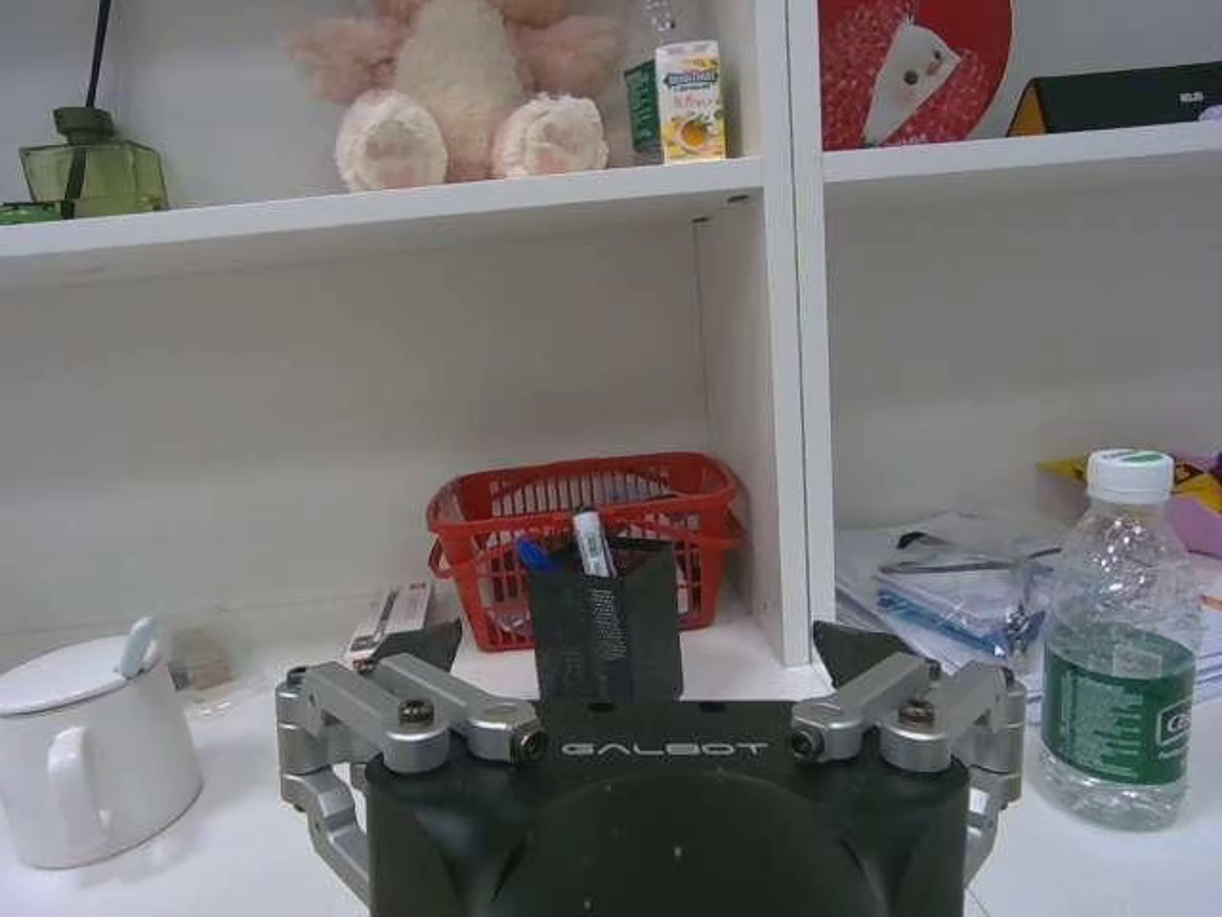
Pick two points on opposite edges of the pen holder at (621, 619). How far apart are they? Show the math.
Actual span ≈ 9.5 cm
Opposite edges: (533, 625), (677, 616)
Apparent span = √((677 - 533)² + (625 - 616)²) = 144 px
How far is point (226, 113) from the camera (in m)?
0.65
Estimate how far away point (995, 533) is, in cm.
68.5
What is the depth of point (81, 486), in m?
0.71
